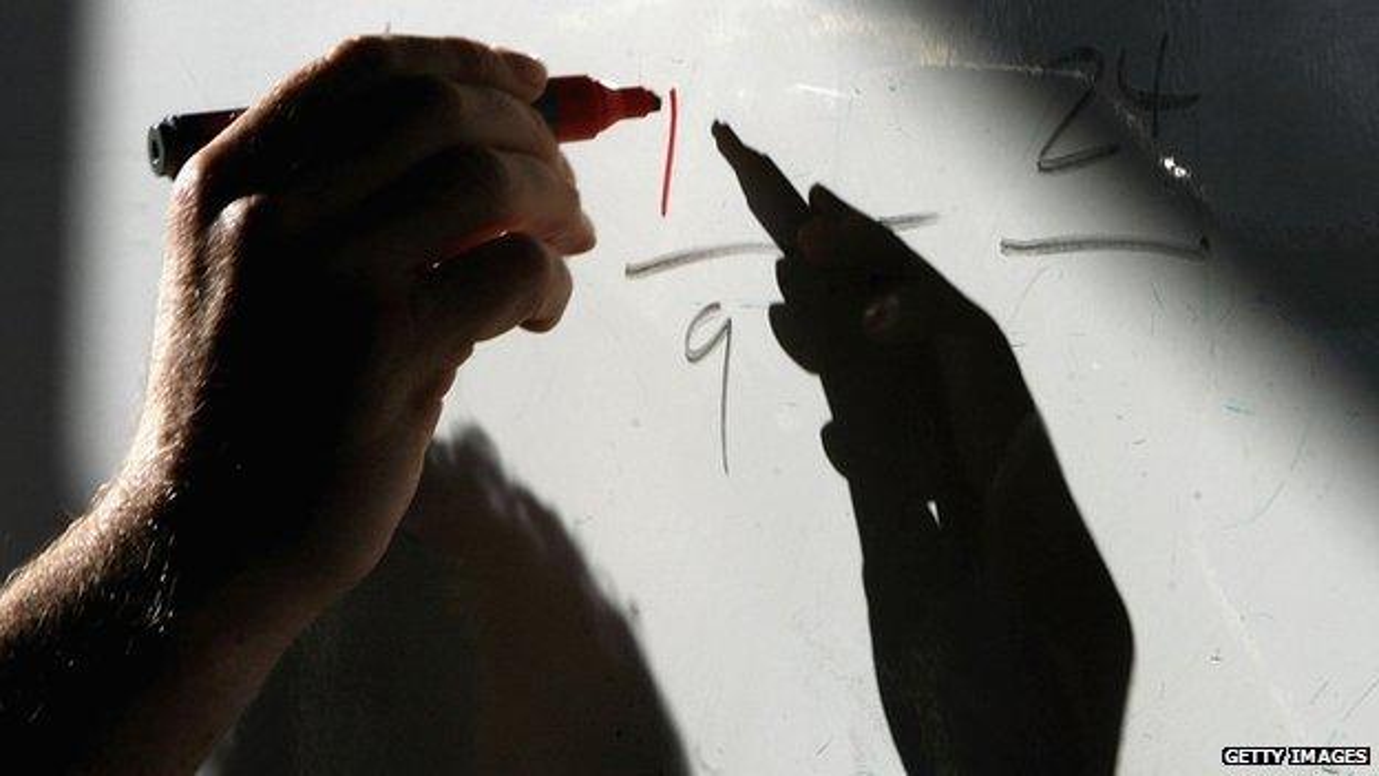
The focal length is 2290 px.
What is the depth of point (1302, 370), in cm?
51.4
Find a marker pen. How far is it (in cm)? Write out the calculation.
Position in the image: (555, 107)
Opposite edges: (149, 142), (657, 98)
Size in pixels = sqrt((657 - 149)**2 + (142 - 98)**2) = 510 px
Physical size ~ 13.0 cm
Depth = focal length * physical size / size in pixels = 2290 * 13.0 / 510 = 58.4 cm
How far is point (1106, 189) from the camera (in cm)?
53.8
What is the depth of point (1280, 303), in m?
0.516
